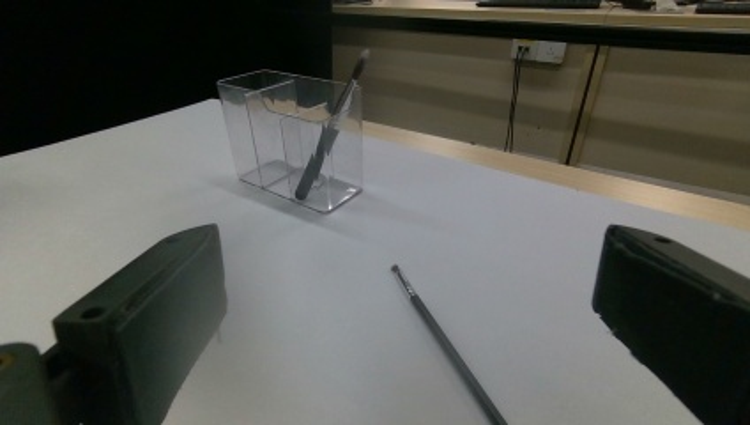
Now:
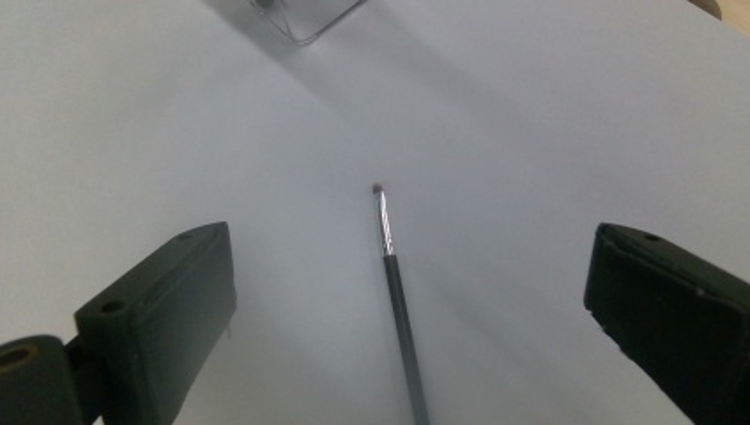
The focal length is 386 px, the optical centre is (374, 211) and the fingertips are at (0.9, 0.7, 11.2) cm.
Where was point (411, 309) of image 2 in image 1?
[439, 322]
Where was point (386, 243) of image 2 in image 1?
[409, 291]
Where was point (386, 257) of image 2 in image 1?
[411, 297]
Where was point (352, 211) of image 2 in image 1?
[381, 280]
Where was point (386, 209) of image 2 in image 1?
[404, 274]
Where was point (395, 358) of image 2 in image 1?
[434, 353]
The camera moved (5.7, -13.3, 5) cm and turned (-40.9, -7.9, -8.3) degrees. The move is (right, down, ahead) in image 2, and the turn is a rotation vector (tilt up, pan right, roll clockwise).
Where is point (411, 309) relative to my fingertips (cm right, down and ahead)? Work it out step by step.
In image 1: (439, 322)
Lens distortion: small
Without the rotation = (439, 322) rotated by (40.9, 7.9, 8.3) degrees = (506, 46)
Parallax in y = 46 − 309 = -263 px
Pixels from centre = 46 − 211 = -165 px
Depth = (focal length × move down − pixels from centre × move ahead) / parallax = (386 × (-13.3) − (-165) × 5) / (-263) = (-5133.8 − (-825)) / (-263) = -4308.8 / (-263) = 16.4 cm
Right of the camera = (x − centre x) × depth / focal length = (411 − 374) × 16.4 / 386 = 1.6 cm
Down from the camera = (y − centre y) × depth / focal length = (309 − 211) × 16.4 / 386 = 4.2 cm
From the fingertips = (right, down, depth) − fingertips = (1.6, 4.2, 16.4) − (0.9, 0.7, 11.2) = (0.7, 3.5, 5.2) cm
Between the fingers? no
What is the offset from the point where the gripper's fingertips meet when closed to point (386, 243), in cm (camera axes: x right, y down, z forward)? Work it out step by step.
In image 1: (409, 291)
Lens distortion: small
Without the rotation = (409, 291) rotated by (40.9, 7.9, 8.3) degrees = (482, 4)
Parallax in y = 4 − 243 = -239 px
Pixels from centre = 4 − 211 = -207 px
Depth = (focal length × move down − pixels from centre × move ahead) / parallax = (386 × (-13.3) − (-207) × 5) / (-239) = (-5133.8 − (-1035)) / (-239) = -4098.8 / (-239) = 17.1 cm
Right of the camera = (x − centre x) × depth / focal length = (386 − 374) × 17.1 / 386 = 0.5 cm
Down from the camera = (y − centre y) × depth / focal length = (243 − 211) × 17.1 / 386 = 1.4 cm
From the fingertips = (right, down, depth) − fingertips = (0.5, 1.4, 17.1) − (0.9, 0.7, 11.2) = (-0.4, 0.7, 5.9) cm
Between the fingers? no
